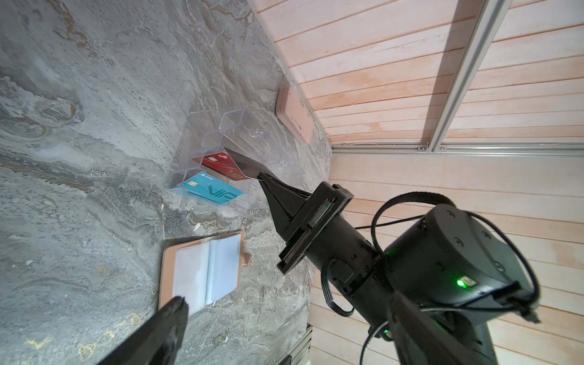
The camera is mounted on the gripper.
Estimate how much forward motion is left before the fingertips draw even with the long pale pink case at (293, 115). Approximately 43.4 cm.
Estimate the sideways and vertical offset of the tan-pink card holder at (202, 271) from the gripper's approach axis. Left 12.5 cm, down 15.5 cm.
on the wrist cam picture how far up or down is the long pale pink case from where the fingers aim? Up 1.2 cm.
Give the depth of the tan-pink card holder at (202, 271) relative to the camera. Approximately 30.4 cm.
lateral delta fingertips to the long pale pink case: Right 1.7 cm.
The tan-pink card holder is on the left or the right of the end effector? Left.
